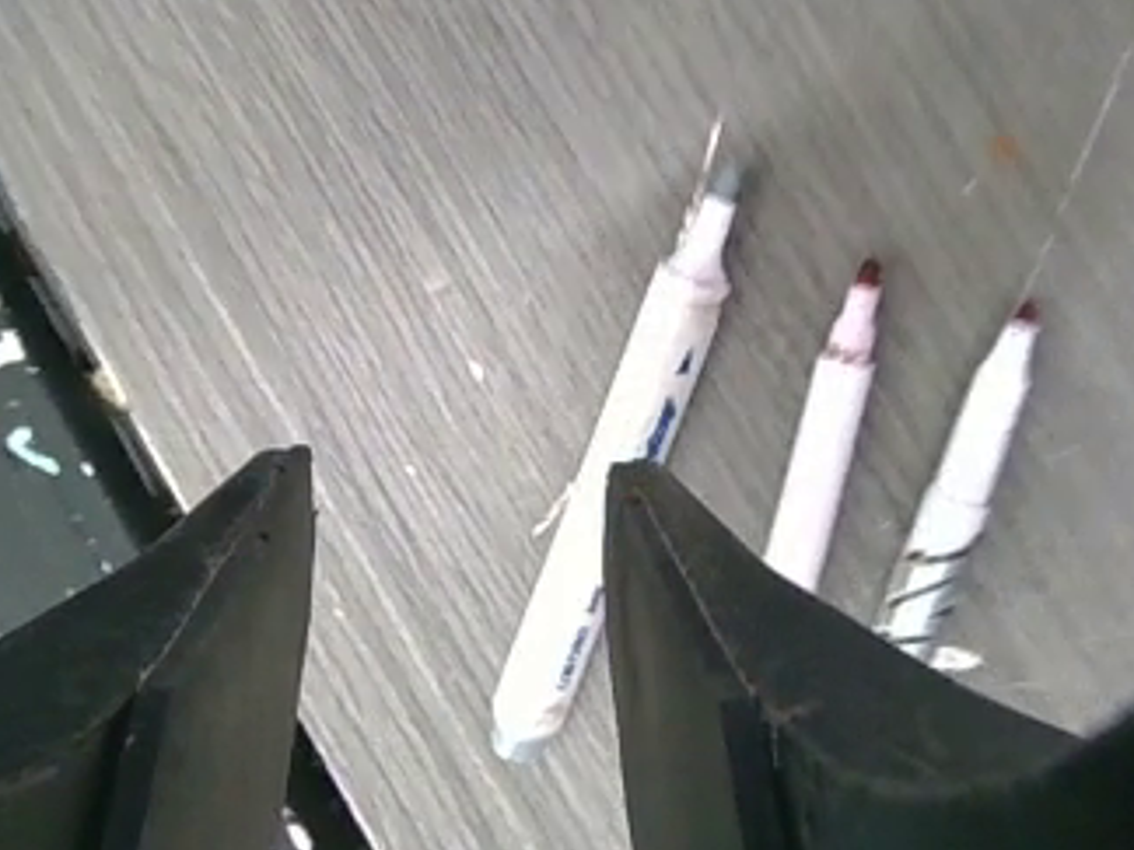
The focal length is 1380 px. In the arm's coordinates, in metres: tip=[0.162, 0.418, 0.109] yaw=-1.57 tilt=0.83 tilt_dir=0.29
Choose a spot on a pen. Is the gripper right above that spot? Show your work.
Pen: at (684, 302)
Spot straight below the gripper: (619, 380)
Error right in the picture ≈ 0.011 m
Error up in the picture ≈ 0.014 m
Picture right, in the arm's axes = (cos(yaw), sin(yaw)) = (cos(-1.57), sin(-1.57)) = (0.001, -1.000)
Picture up, in the arm's axes = (-sin(yaw), cos(yaw)) = (1.000, 0.001)
Move = error right × picture right + error up × picture up = 0.011 × (0.001, -1.000) + 0.014 × (1.000, 0.001) = (0.014, -0.011) m
New position = tip + move = (0.162, 0.418) + (0.014, -0.011) = (0.176, 0.407) m
Length of the move = √(0.014² + (-0.011)²) = 0.018 m
Lined up (within 0.02 m)? 0.018 < 0.02, so yes
